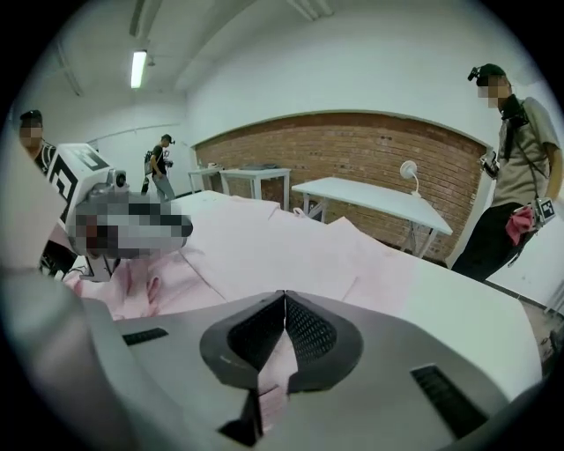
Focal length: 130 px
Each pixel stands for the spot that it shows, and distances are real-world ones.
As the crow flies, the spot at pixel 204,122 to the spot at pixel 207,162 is 0.97m.
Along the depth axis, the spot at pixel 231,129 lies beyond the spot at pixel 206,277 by 1.76m.
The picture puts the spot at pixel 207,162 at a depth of 2.91m.
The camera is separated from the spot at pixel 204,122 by 2.24m.
